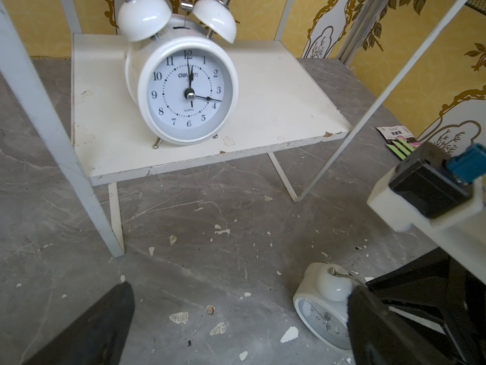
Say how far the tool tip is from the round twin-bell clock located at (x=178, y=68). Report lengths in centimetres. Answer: 13.6 cm away.
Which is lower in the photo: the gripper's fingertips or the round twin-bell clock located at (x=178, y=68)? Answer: In the photo, the gripper's fingertips appear lower than the round twin-bell clock located at (x=178, y=68).
